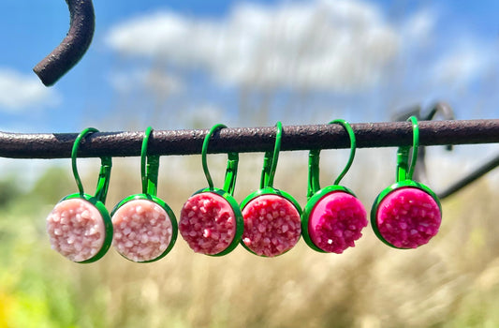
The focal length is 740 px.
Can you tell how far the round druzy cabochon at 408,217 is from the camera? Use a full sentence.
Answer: From the lens, the round druzy cabochon at 408,217 is about 5.5 in away.
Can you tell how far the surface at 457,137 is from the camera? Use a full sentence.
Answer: The estimated depth of the surface at 457,137 from the camera is 5.5 in.
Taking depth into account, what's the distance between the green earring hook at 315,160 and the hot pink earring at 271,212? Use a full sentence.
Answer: The real-world distance between the green earring hook at 315,160 and the hot pink earring at 271,212 is approximately 0.5 in.
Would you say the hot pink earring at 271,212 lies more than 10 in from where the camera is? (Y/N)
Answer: N
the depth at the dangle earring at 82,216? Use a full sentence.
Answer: The dangle earring at 82,216 appears at a camera distance of 5.4 in.
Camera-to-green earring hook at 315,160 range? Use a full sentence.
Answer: From the viewpoint of this photo, the green earring hook at 315,160 is 5.6 in away.
